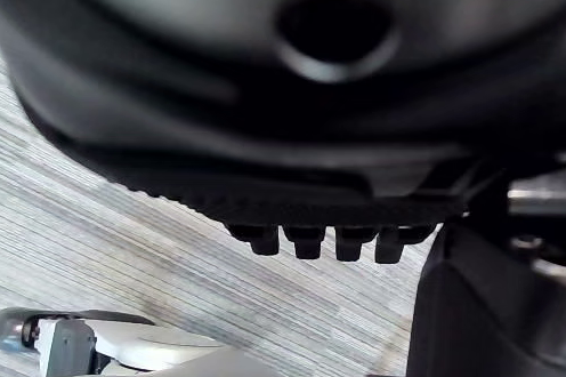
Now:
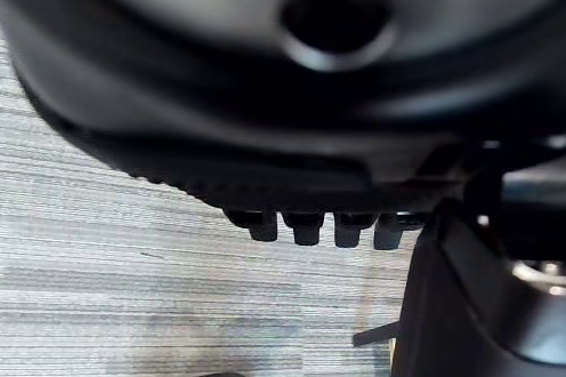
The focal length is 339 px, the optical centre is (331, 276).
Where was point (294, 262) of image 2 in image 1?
[343, 284]
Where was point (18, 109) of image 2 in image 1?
hidden
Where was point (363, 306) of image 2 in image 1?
[386, 351]
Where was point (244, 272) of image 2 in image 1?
[297, 274]
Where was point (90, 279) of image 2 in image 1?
[167, 222]
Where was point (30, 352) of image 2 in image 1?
[87, 263]
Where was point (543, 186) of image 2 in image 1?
moved
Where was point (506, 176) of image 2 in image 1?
moved
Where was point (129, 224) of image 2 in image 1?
hidden
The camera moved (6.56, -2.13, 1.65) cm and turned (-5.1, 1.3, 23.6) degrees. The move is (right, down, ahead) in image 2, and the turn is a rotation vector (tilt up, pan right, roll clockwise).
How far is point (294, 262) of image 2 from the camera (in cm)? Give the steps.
Same point in image 1: (343, 284)
Lens distortion: small
Without the rotation = (343, 284) rotated by (5.1, -1.3, -23.6) degrees = (332, 251)
Shift in x = 332 − 294 = 38 px
Pixels from centre = 332 − 331 = 1 px
Depth = (focal length × move right − pixels from centre × move ahead) ÷ shift = (339 × 6.56 − 1 × 1.65) ÷ 38 = (2223.84 − 1.65) ÷ 38 = 2222.19 ÷ 38 = 58.5 cm
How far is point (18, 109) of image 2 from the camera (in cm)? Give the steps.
Same point in image 1: hidden, so can't triangulate
Estimated depth ≈ 49.5 cm
